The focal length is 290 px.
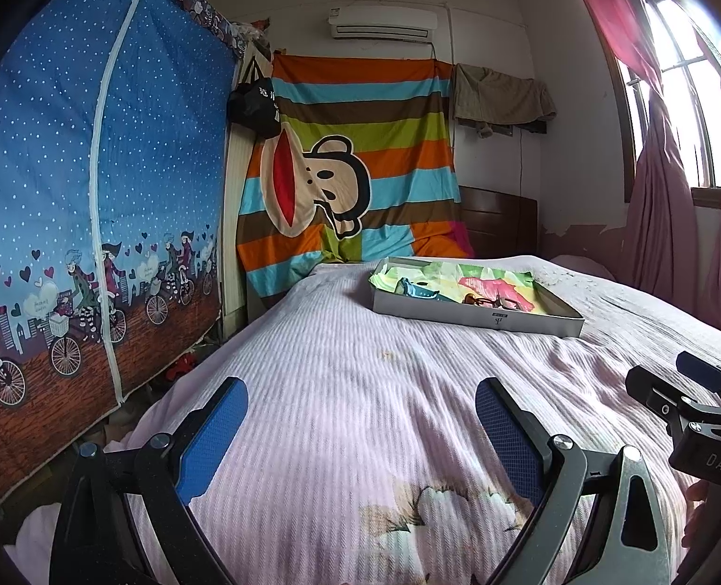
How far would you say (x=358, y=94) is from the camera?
1.572 metres

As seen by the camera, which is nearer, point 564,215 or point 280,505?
point 280,505

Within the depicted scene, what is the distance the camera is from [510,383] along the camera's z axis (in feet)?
0.763

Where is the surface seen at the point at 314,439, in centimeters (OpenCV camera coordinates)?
(-2.7, 8.6, 15.2)

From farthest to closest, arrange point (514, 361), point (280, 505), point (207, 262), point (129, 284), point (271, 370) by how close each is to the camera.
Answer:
point (207, 262) → point (129, 284) → point (514, 361) → point (271, 370) → point (280, 505)

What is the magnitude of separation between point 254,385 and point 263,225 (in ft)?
4.488

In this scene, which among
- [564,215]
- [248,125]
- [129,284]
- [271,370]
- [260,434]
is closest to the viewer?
[260,434]

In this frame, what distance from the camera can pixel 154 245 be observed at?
692 millimetres

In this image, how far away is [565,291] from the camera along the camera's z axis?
0.526m

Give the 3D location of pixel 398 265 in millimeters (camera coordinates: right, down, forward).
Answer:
(82, -59, 621)

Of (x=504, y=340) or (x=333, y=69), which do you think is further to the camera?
(x=333, y=69)

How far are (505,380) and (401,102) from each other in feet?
6.354

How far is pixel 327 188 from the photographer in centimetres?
157.7

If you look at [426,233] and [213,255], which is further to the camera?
[426,233]

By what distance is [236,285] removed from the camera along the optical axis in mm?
1456

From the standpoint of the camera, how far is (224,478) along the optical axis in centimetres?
11.3

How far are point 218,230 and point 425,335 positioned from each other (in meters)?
1.123

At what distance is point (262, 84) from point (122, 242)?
3.418ft

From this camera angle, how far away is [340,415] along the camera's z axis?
179 mm

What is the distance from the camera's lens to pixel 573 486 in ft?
0.141

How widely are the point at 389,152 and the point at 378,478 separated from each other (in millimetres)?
1809

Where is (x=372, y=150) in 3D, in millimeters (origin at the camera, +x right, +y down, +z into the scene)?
(78, -889, 1651)

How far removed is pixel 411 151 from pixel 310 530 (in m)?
1.865
